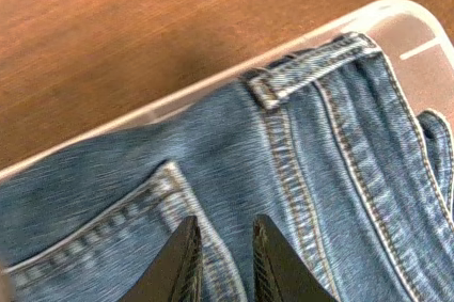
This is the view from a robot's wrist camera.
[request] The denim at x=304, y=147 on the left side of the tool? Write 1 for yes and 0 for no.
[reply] 0
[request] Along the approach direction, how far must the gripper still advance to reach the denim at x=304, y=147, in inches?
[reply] 2.5in
